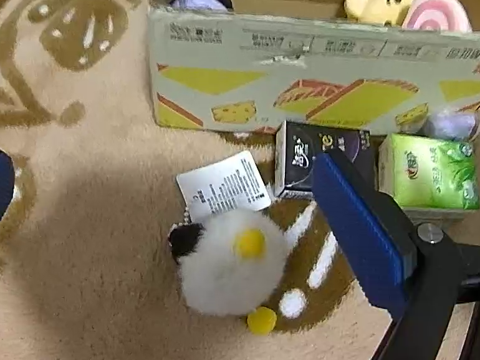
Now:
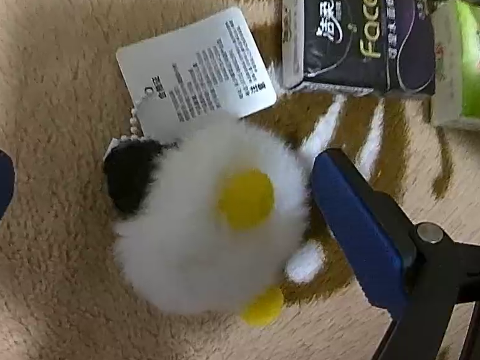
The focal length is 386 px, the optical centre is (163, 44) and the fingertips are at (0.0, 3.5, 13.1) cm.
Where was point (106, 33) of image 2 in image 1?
[170, 165]
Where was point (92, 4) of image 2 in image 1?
[161, 148]
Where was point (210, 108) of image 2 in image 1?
[231, 208]
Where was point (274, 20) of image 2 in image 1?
[271, 158]
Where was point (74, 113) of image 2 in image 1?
[149, 210]
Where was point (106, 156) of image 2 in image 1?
[169, 233]
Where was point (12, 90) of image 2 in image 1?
[109, 196]
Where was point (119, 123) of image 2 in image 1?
[177, 216]
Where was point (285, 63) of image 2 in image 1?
[276, 182]
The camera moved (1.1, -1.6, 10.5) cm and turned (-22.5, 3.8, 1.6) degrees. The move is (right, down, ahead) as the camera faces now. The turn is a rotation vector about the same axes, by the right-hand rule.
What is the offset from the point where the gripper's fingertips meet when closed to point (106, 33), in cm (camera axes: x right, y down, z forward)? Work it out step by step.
In image 1: (170, 165)
Lens distortion: small
With the camera's turn undone = (170, 165) rotated by (22.5, -3.8, -1.6) degrees = (145, 10)
Parallax in x = 145 - 106 = 39 px
Pixels from centre = 145 - 163 = -18 px
Depth = (focal length * move right - pixels from centre * move ahead) / parallax = (386 * 1.1 - (-18) * 10.5) / 39 = (424.6 - (-189)) / 39 = 613.6 / 39 = 15.7 cm
Right of the camera = (x - centre x) * depth / focal length = (106 - 163) * 15.7 / 386 = -2.3 cm
Down from the camera = (y - centre y) * depth / focal length = (33 - 44) * 15.7 / 386 = -0.4 cm
From the fingertips = (right, down, depth) - fingertips = (-2.3, -0.4, 15.7) - (0.0, 3.5, 13.1) = (-2.3, -3.9, 2.6) cm
Would closing now pinch that exact spot? no
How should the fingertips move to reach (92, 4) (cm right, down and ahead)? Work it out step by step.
In image 1: (161, 148)
Lens distortion: small
With the camera's turn undone = (161, 148) rotated by (22.5, -3.8, -1.6) degrees = (136, -6)
Parallax in x = 136 - 92 = 44 px
Pixels from centre = 136 - 163 = -27 px
Depth = (focal length * move right - pixels from centre * move ahead) / parallax = (386 * 1.1 - (-27) * 10.5) / 44 = (424.6 - (-283.5)) / 44 = 708.1 / 44 = 16.1 cm
Right of the camera = (x - centre x) * depth / focal length = (92 - 163) * 16.1 / 386 = -3.0 cm
Down from the camera = (y - centre y) * depth / focal length = (4 - 44) * 16.1 / 386 = -1.7 cm
From the fingertips = (right, down, depth) - fingertips = (-3.0, -1.7, 16.1) - (0.0, 3.5, 13.1) = (-3.0, -5.2, 3.0) cm
Would closing now pinch that exact spot? no
